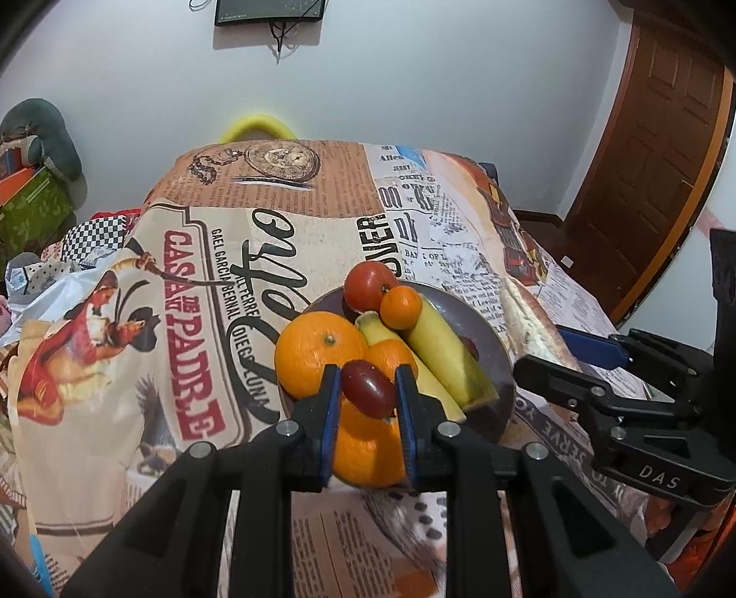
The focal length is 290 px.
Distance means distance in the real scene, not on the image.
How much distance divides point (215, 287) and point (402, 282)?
0.19 metres

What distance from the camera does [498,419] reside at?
200 millimetres

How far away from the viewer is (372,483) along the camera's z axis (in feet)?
0.47

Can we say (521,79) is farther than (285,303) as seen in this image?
Yes

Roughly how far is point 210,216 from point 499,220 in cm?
43.7

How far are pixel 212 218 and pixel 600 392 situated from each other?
1.339 ft

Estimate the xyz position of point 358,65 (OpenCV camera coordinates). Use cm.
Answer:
(-3.9, -93.6, 89.0)

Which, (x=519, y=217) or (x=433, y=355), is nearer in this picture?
(x=433, y=355)

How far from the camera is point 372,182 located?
45.0cm

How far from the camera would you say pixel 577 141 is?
1.38 m

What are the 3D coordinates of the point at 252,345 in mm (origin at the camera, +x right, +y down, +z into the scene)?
(-97, 39, 229)

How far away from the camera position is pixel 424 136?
3.979ft

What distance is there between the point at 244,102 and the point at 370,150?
78.3 centimetres

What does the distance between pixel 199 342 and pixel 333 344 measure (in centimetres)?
13.3

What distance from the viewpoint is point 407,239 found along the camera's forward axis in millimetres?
367

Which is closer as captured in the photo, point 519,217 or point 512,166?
point 512,166

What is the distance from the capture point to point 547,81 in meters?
1.03

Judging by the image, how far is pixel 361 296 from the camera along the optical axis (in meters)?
0.24

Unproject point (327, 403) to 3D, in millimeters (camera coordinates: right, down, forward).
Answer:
(-14, 35, 92)

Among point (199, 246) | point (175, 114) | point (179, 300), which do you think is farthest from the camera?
point (175, 114)

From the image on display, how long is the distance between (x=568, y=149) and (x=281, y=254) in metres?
2.06

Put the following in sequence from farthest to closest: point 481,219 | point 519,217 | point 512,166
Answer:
point 519,217 → point 512,166 → point 481,219

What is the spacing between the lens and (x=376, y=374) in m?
0.11
